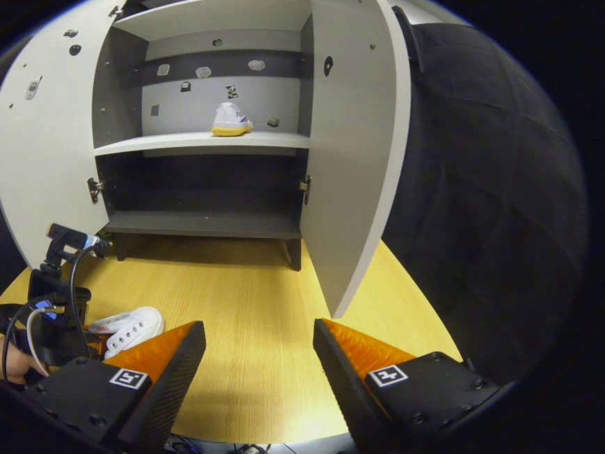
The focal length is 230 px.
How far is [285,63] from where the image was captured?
48.2 centimetres

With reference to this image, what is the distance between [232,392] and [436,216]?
3.120 feet

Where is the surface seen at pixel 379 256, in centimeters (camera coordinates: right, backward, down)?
(24.8, -67.0, 10.4)

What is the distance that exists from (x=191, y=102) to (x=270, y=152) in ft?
1.048

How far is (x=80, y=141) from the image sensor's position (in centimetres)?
23.3

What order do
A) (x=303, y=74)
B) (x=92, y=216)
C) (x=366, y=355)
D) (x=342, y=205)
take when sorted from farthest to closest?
(x=303, y=74) → (x=92, y=216) → (x=342, y=205) → (x=366, y=355)

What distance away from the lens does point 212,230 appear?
1.404 feet

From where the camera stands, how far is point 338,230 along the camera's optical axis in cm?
27.9

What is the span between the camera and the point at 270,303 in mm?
431

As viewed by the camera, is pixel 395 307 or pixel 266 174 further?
pixel 266 174

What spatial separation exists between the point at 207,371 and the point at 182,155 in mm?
697

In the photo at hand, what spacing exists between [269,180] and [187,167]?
285mm

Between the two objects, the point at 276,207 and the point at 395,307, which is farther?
the point at 276,207

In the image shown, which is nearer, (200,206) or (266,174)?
(200,206)

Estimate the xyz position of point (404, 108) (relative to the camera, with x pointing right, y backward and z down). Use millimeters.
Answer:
(91, -146, -108)

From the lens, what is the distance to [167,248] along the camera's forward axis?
0.525 metres

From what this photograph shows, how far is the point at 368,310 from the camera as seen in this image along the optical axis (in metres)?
0.457

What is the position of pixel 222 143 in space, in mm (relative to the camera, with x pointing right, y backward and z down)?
(-135, -347, -168)

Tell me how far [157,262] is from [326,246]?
427 millimetres

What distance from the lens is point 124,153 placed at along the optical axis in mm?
424

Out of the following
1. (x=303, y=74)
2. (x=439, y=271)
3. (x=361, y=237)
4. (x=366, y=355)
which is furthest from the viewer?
(x=439, y=271)

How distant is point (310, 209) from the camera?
40.0cm

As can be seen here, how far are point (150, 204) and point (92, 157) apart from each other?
0.756ft
